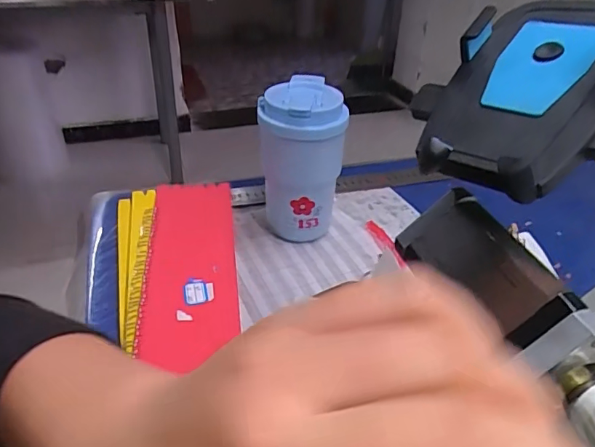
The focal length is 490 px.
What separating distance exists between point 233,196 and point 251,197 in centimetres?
2.1

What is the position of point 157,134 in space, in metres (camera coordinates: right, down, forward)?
(-0.570, -0.362, 1.998)

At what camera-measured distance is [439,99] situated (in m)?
0.23

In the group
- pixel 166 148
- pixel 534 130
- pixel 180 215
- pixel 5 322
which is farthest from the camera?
pixel 166 148

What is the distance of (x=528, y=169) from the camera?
0.579 feet

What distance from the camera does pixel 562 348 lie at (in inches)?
6.22

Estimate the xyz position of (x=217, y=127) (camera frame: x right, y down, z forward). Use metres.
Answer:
(-0.347, -0.420, 2.141)

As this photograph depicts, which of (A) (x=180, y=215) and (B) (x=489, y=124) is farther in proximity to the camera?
(A) (x=180, y=215)

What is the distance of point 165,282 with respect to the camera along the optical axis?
618 millimetres

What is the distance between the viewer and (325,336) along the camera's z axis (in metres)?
0.12

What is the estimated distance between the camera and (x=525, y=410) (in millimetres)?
114

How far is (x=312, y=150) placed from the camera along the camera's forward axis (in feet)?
1.52

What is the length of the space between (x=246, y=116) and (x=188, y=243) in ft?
5.18

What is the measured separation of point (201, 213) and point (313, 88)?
19.5 centimetres

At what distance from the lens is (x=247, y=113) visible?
6.914 feet

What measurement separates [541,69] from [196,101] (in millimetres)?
2240

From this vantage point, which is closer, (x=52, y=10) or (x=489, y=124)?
(x=489, y=124)

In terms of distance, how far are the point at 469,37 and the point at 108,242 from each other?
410mm

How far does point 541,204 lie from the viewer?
0.60m

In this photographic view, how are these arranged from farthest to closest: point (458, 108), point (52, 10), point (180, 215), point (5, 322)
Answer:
1. point (52, 10)
2. point (180, 215)
3. point (5, 322)
4. point (458, 108)

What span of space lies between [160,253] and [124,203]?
0.09 meters

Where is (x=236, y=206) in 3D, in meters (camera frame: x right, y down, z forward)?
(-0.073, -0.020, 0.582)
